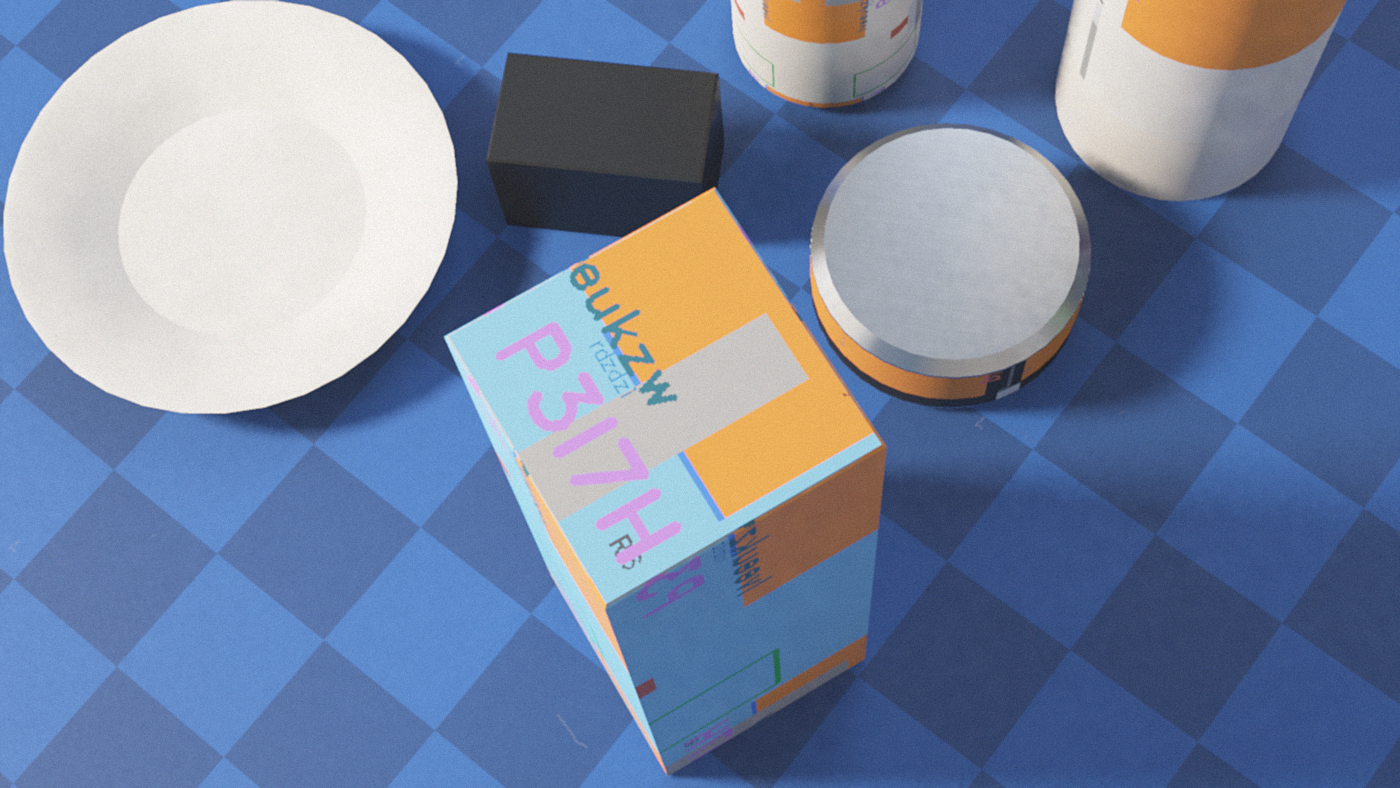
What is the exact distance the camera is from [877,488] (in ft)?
1.482

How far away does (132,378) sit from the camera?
0.635 meters

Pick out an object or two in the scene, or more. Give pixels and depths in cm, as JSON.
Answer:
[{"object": "can", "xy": [948, 264], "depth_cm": 61.5}]

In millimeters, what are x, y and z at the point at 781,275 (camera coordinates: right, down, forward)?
(26, -38, 655)

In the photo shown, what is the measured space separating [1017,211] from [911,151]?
0.124 ft

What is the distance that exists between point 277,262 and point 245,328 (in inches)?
0.97

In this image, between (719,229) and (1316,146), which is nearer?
(719,229)

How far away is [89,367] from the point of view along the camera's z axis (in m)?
0.635

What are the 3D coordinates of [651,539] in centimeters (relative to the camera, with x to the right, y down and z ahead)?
(-1.0, 3.0, 42.2)

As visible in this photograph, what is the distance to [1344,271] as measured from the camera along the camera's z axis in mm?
645

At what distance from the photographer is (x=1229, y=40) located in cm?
56.3

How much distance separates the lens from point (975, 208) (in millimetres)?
621

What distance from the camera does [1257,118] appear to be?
24.03 inches

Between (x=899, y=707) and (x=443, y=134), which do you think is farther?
(x=443, y=134)

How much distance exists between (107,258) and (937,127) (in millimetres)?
271

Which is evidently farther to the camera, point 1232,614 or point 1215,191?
point 1215,191

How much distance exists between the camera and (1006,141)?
0.628 meters

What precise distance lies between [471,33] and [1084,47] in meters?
0.209
